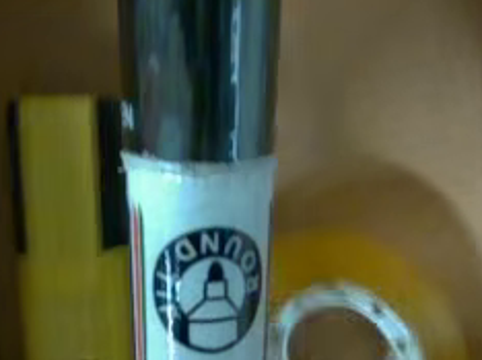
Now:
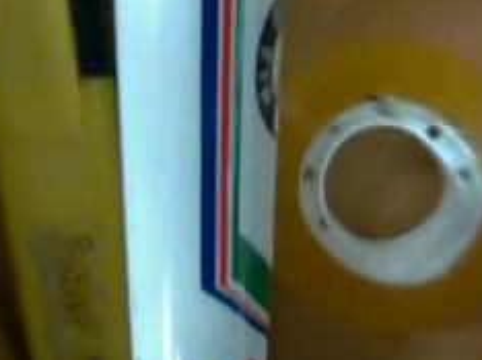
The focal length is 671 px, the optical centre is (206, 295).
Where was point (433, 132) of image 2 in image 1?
[377, 312]
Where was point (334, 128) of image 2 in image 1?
[297, 303]
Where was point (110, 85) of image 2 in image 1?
[122, 256]
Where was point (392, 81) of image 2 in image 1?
[344, 268]
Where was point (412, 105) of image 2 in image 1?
[361, 289]
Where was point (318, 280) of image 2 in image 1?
out of view
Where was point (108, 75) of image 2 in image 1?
[121, 247]
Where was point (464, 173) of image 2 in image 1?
[401, 345]
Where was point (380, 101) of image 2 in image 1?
[334, 284]
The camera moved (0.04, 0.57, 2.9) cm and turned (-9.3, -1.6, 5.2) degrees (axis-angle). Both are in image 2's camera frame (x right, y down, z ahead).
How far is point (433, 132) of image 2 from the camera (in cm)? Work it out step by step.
Same point in image 1: (377, 312)
Lens distortion: small
Corrected for the turn = (377, 312) rotated by (9.3, 1.6, -5.2) degrees = (395, 186)
Shift in y = 186 - 132 = 54 px
Pixels from centre = 186 - 295 = -109 px
Depth = (focal length * move down - pixels from centre * move ahead) / shift = (671 * 0.57 - (-109) * 2.9) / 54 = (382.47 - (-316.1)) / 54 = 698.57 / 54 = 12.9 cm
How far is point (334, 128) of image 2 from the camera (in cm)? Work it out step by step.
Same point in image 1: (297, 303)
Lens distortion: small
Corrected for the turn = (297, 303) rotated by (9.3, 1.6, -5.2) degrees = (313, 184)
Shift in y = 184 - 128 = 56 px
Pixels from centre = 184 - 295 = -111 px
Depth = (focal length * move down - pixels from centre * move ahead) / shift = (671 * 0.57 - (-111) * 2.9) / 56 = (382.47 - (-321.9)) / 56 = 704.37 / 56 = 12.6 cm
